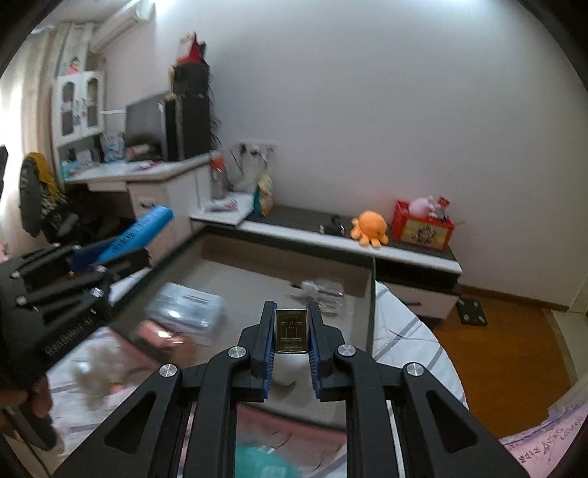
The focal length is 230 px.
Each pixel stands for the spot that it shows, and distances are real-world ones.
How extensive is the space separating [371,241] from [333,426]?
98.9cm

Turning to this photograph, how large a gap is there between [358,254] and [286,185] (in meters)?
1.090

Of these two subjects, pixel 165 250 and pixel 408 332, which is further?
pixel 165 250

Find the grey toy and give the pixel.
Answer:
(94, 373)

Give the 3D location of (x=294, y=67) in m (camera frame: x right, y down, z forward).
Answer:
(0.028, -1.006, 0.932)

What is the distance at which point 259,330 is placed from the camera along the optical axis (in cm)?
9.1

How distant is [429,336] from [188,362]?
0.293m

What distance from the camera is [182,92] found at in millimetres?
881

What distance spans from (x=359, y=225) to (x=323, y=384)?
106.5cm

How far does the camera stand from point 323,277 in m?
0.328

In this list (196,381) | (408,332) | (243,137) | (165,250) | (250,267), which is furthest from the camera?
(243,137)

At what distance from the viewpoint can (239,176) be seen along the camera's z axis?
53.02 inches

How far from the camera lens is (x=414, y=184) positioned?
43.36 inches

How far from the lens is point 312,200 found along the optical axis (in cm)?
132.4

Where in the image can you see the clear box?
(186, 307)

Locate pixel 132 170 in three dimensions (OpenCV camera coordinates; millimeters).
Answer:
(-881, -461, 994)

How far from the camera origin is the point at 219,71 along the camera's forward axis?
1.017 m

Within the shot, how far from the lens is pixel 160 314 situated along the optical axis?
219mm

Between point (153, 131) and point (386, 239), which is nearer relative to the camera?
point (386, 239)
